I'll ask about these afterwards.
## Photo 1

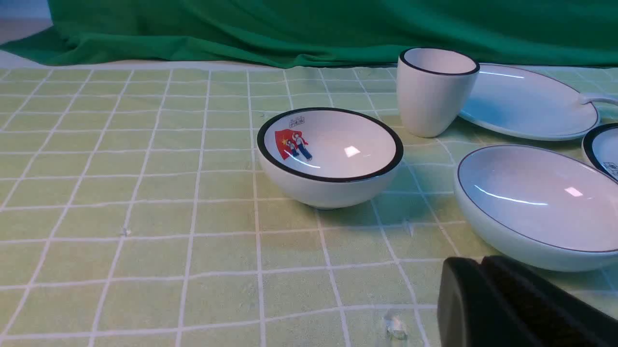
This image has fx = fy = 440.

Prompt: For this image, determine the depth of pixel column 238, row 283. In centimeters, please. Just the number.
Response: 27.7

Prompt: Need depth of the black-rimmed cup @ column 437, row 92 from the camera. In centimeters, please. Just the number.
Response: 40.4

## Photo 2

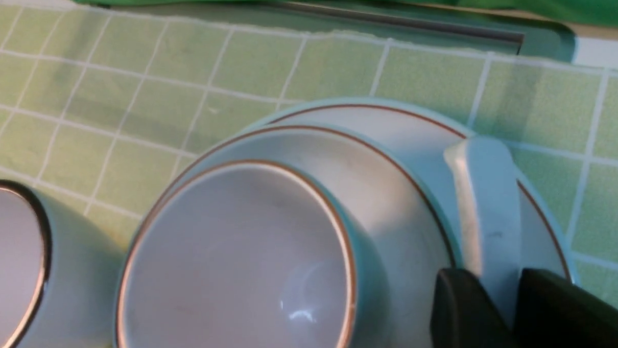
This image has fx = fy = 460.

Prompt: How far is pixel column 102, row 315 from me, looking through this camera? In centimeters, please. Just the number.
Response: 19.8

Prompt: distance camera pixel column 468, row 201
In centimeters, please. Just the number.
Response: 10.1

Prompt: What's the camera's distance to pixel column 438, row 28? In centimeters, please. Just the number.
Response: 22.4

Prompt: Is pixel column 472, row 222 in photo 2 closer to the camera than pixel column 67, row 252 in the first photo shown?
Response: yep

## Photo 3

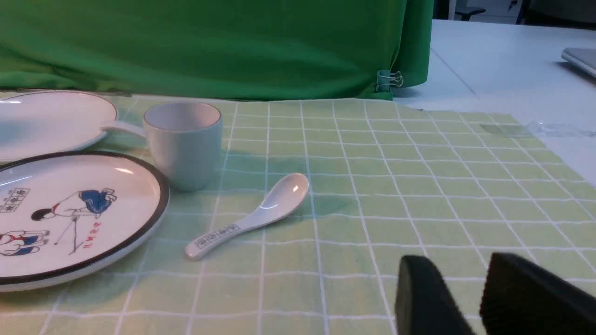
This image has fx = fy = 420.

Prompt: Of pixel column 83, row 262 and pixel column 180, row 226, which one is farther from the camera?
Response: pixel column 180, row 226

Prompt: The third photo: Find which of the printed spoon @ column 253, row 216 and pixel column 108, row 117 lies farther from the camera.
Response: pixel column 108, row 117

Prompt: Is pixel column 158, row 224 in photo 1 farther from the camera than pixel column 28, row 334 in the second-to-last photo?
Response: yep

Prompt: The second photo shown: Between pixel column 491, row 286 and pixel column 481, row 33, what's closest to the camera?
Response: pixel column 491, row 286

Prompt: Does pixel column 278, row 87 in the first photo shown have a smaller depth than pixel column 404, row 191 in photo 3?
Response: nope

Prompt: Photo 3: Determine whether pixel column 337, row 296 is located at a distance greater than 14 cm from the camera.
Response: yep

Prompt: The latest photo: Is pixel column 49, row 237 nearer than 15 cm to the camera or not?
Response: nope

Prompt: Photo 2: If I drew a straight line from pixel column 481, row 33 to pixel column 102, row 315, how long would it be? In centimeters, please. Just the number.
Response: 21.0

